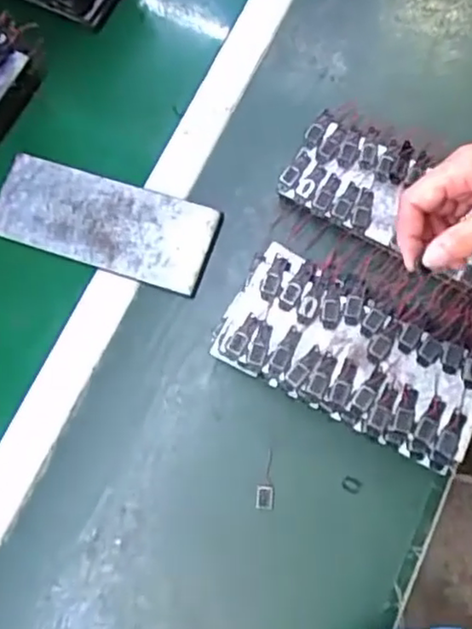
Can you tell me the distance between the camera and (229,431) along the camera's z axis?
55.2cm

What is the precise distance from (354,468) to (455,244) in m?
0.217

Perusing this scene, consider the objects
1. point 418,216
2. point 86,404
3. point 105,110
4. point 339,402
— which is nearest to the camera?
point 418,216

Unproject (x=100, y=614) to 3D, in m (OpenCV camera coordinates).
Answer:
(-0.102, 0.225, 0.533)

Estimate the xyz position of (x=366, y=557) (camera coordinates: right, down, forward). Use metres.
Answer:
(0.101, 0.184, 0.522)

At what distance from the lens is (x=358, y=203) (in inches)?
21.47

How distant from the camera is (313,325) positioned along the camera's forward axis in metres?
0.519

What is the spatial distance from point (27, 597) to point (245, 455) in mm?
195

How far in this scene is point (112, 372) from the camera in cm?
56.3

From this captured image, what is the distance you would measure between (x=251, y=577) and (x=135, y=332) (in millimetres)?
213

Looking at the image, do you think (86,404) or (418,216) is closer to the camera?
(418,216)

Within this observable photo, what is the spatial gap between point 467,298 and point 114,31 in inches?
16.69

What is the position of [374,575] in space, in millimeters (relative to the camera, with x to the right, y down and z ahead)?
(106, 196, 518)

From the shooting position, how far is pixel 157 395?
21.97 inches

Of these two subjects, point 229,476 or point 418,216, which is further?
point 229,476

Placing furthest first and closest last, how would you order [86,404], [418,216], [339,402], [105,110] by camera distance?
[105,110] > [86,404] > [339,402] > [418,216]

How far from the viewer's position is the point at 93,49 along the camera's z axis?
25.23 inches

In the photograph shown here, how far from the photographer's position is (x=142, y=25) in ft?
2.115

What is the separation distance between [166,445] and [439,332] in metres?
0.235

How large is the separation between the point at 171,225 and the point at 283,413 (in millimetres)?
187

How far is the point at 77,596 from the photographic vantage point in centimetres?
53.6

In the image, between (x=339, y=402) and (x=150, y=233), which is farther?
(x=150, y=233)

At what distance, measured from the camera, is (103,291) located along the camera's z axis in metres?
0.583
